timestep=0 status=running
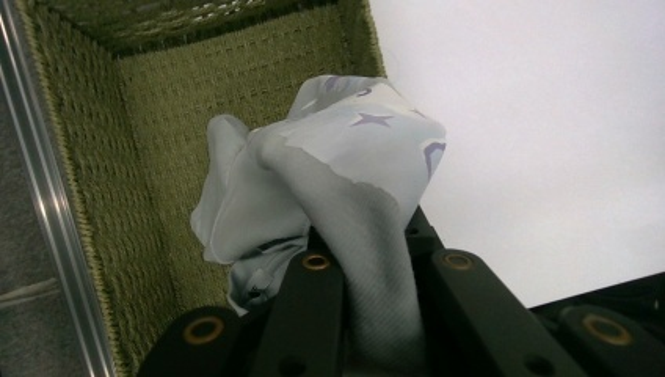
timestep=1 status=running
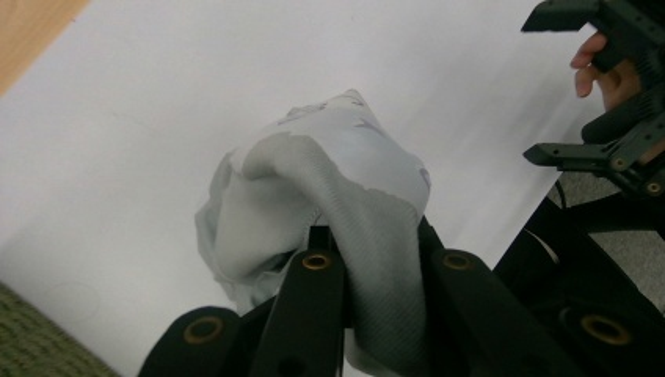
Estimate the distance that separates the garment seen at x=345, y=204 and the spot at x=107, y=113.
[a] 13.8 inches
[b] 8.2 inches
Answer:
a
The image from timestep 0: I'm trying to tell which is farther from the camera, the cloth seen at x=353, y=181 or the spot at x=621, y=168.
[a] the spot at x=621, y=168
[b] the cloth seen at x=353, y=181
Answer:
a
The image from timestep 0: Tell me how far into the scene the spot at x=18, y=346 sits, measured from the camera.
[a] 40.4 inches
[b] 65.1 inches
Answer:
a
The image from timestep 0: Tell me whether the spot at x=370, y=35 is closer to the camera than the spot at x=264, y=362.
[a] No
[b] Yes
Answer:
a
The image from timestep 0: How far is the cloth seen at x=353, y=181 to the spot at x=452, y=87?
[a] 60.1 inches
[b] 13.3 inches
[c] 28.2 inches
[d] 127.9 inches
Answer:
b
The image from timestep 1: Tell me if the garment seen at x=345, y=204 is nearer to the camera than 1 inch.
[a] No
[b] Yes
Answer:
a
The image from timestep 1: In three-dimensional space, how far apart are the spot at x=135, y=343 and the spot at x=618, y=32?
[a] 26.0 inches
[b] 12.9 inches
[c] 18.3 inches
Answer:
c
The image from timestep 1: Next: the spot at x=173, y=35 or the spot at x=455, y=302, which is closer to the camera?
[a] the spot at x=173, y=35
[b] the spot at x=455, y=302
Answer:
b
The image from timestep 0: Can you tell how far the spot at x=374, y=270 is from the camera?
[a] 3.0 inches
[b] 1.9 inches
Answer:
a
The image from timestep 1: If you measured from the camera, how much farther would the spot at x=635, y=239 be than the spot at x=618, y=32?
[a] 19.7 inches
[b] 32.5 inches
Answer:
b
